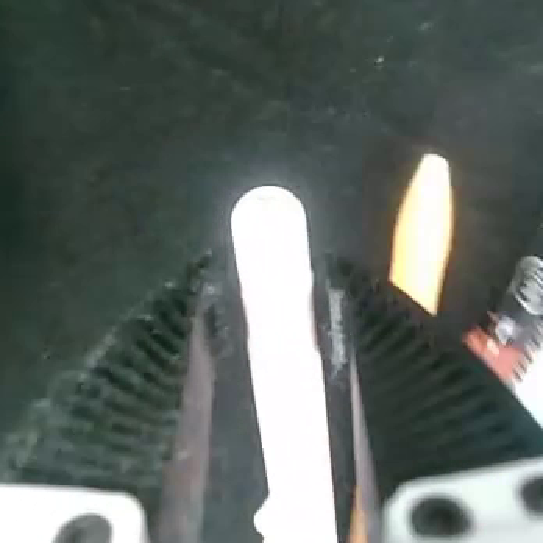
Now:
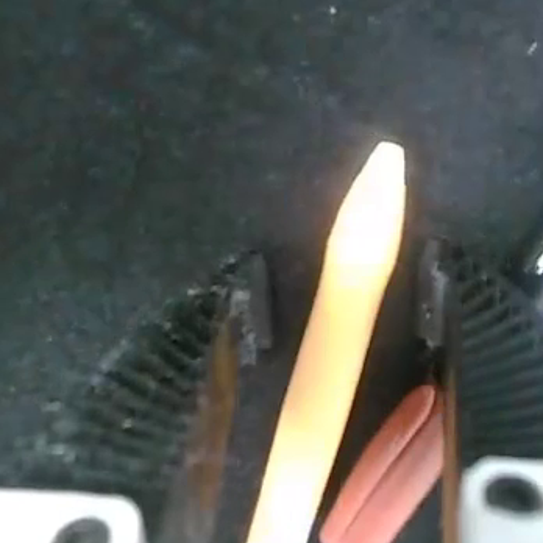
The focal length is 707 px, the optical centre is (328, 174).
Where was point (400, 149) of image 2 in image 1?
[442, 158]
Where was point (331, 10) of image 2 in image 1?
[379, 59]
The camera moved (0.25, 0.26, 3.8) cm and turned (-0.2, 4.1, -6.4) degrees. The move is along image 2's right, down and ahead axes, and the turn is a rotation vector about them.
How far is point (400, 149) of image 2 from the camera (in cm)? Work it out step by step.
Match in image 1: (442, 158)
Lens distortion: small
Corrected for the turn = (442, 158) rotated by (0.2, -4.1, 6.4) degrees = (392, 166)
Shift in y = 166 - 149 = 17 px
Pixels from centre = 166 - 174 = -8 px
Depth = (focal length × move down - pixels from centre × move ahead) / shift = (707 × 0.26 - (-8) × 3.8) / 17 = (183.82 - (-30.4)) / 17 = 214.22 / 17 = 12.6 cm
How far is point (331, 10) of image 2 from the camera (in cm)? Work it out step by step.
Match in image 1: (379, 59)
Lens distortion: small
Corrected for the turn = (379, 59) rotated by (0.2, -4.1, 6.4) degrees = (341, 60)
Shift in y = 60 - 10 = 50 px
Pixels from centre = 60 - 174 = -114 px
Depth = (focal length × move down - pixels from centre × move ahead) / shift = (707 × 0.26 - (-114) × 3.8) / 50 = (183.82 - (-433.2)) / 50 = 617.02 / 50 = 12.3 cm
